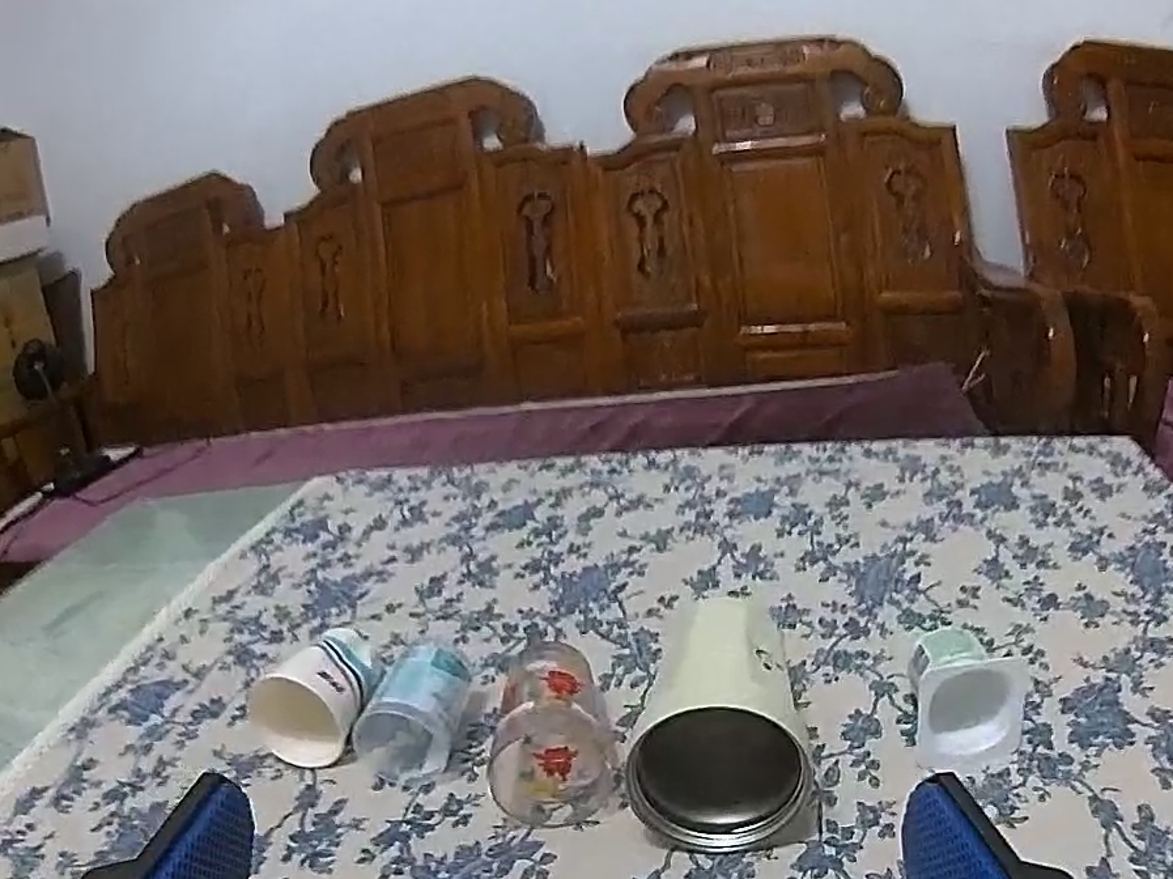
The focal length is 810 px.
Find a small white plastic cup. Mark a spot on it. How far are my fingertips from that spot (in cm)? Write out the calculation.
Where the fingertips would meet: at (584, 782), depth ~ 12.9 cm
Small white plastic cup: at (309, 703), depth ~ 47.9 cm
Ahead = object depth - fingertip depth = 47.9 - 12.9 = 35.0 cm
Right of the fingertips ~ -16.9 cm
Down from the fingertips ~ 5.2 cm
Straight-line distance = sqrt(ahead**2 + right**2 + down**2) = sqrt(35.0**2 + (-16.9)**2 + 5.2**2) = 39.2 cm
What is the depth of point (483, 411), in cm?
156.1
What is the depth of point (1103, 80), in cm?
106.3
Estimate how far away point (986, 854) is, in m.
0.090
